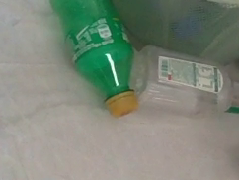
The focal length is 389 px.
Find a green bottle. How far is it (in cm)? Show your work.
Pixel: (93, 38)
Edge pixels: (71, 49), (123, 28)
Size in the image = sqrt((123 - 71)^2 + (49 - 28)^2) = 56 px
True size ≈ 5.6 cm
Depth = focal length * true size / size in the image = 389 * 5.6 / 56 = 38.9 cm
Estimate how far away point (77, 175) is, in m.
0.385
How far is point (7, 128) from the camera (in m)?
0.369
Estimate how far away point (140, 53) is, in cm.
40.8
